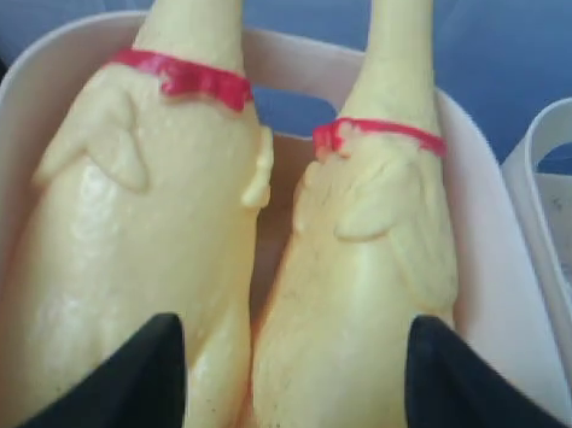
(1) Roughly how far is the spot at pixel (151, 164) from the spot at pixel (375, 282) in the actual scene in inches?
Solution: About 3.2 in.
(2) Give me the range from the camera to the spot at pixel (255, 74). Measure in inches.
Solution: Estimated at 9.7 in.
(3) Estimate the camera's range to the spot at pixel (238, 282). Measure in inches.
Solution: Approximately 8.5 in.
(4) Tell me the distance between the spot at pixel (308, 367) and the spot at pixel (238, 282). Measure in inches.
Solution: About 1.6 in.
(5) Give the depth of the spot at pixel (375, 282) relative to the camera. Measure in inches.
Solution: Looks like 7.5 in.
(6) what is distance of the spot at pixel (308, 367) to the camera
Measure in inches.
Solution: Somewhere near 7.6 in.
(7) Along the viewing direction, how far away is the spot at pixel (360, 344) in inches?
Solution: Maybe 7.4 in.
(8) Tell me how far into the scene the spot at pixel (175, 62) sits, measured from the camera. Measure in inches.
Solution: It's about 7.5 in away.
